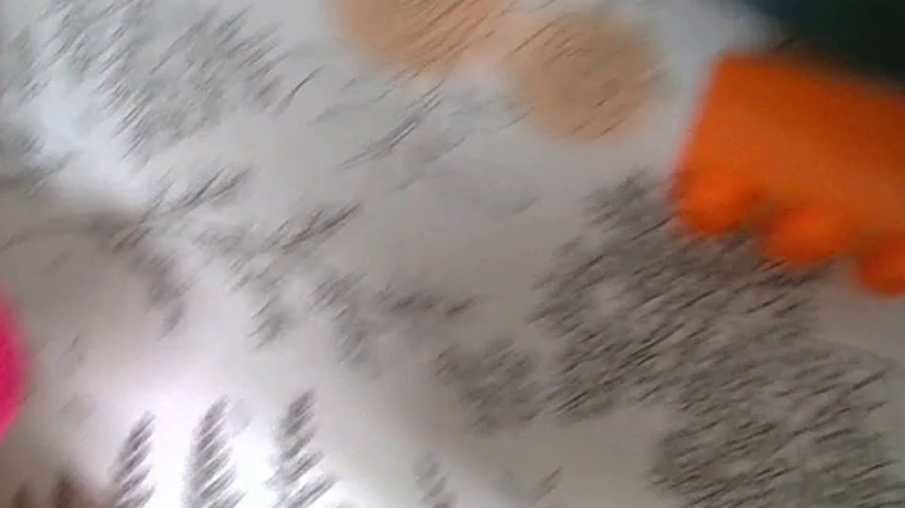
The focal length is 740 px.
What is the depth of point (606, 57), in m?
0.149
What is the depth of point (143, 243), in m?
0.165
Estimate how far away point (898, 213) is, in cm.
10.5
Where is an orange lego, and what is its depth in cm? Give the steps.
Pixel: (855, 168)
Edges: (828, 260), (885, 87)
Span in pixels = √((885 − 828)² + (260 − 87)²) = 182 px
Real span ≈ 2.9 cm
Distance from the camera = focal length × real span / span in pixels = 740 × 2.9 / 182 = 11.8 cm
